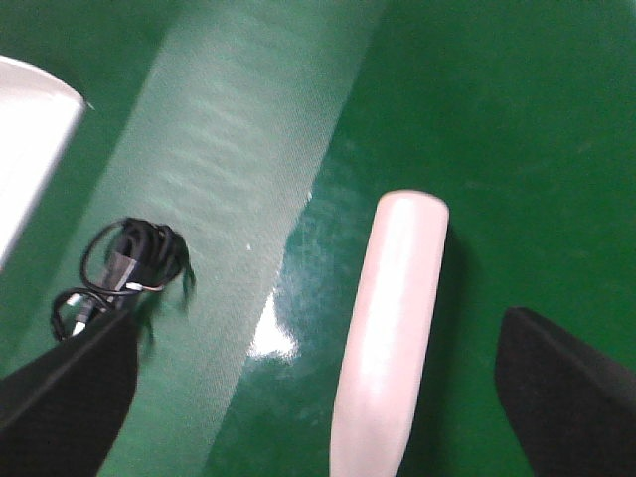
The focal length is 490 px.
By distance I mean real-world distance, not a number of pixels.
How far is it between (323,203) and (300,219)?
0.019 m

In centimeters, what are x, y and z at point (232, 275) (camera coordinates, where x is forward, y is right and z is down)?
(32.4, -5.6, 3.4)

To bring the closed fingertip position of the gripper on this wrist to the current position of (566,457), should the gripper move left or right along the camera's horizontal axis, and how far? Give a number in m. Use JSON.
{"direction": "right", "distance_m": 0.047}

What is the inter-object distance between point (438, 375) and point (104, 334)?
0.228 m

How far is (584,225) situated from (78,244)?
333 mm

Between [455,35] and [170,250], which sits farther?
[455,35]

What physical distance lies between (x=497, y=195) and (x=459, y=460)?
158 millimetres

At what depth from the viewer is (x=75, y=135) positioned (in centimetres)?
37.1

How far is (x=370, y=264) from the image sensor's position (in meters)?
0.258

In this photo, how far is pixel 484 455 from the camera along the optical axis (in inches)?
10.73

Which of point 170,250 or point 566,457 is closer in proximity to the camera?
point 566,457

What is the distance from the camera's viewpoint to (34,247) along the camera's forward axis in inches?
13.91

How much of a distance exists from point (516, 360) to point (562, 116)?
259mm

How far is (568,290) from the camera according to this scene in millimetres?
289

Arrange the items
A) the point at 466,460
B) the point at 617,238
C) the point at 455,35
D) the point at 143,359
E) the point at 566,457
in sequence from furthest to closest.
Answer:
the point at 455,35, the point at 143,359, the point at 617,238, the point at 466,460, the point at 566,457

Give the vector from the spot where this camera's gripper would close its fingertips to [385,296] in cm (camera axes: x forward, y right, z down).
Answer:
(12.8, 3.4, 0.7)

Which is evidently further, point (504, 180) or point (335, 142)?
point (335, 142)

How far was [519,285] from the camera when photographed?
29.5cm

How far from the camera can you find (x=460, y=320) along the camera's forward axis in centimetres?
29.4

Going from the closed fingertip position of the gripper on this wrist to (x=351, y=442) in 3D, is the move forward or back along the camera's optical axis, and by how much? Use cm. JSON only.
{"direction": "forward", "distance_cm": 10.9}

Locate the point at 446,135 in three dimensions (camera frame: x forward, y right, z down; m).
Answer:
(0.329, 0.087, -0.059)

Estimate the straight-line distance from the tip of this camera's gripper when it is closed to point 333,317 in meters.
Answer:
0.188

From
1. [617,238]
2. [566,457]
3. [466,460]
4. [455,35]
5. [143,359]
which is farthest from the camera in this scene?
[455,35]

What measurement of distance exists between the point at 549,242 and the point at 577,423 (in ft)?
0.759

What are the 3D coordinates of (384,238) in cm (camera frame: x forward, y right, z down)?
(25.9, 3.5, 0.8)

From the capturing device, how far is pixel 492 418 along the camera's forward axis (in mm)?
277

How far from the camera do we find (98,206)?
13.89 inches
